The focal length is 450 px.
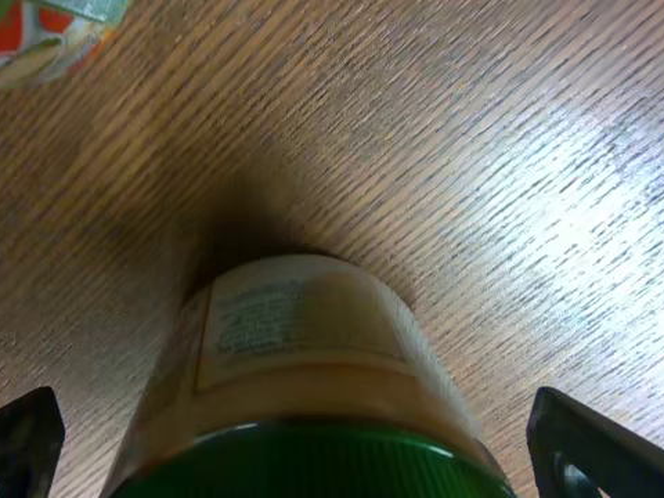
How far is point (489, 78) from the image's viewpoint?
10.4cm

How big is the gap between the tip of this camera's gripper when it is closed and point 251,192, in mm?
51

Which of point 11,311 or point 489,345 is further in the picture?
point 489,345

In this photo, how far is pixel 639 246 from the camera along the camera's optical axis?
0.405ft

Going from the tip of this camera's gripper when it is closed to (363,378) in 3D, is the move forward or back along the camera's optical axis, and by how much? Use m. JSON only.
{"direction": "back", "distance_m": 0.029}

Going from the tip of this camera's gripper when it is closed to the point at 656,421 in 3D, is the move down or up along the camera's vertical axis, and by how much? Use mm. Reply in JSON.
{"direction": "down", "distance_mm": 19}

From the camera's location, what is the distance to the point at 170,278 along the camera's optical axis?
0.111 metres

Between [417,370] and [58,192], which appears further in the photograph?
[58,192]

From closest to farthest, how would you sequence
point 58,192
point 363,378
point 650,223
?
point 363,378 < point 58,192 < point 650,223

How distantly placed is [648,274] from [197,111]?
0.409 ft

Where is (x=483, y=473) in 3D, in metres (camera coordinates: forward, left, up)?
(0.060, -0.020, -0.029)

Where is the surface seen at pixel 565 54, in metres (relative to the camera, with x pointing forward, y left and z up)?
(0.104, -0.052, 0.044)

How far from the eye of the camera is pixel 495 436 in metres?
0.142

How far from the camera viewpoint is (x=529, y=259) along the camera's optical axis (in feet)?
0.398

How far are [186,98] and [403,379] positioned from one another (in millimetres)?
73

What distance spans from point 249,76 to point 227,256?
0.140 feet

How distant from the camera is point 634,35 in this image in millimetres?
104

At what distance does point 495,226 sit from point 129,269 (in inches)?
3.65

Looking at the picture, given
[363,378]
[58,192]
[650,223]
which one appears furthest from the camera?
[650,223]

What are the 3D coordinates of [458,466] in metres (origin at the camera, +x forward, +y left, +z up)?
(0.058, -0.016, -0.028)

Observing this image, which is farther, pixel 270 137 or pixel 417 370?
pixel 270 137

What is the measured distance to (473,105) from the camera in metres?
0.105

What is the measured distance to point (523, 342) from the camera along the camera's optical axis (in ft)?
0.427

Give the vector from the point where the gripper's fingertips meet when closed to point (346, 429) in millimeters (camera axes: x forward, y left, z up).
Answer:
(-39, -9, 12)

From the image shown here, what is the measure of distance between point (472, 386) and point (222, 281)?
3.14 inches

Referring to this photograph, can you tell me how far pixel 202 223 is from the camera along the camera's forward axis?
10.7 cm
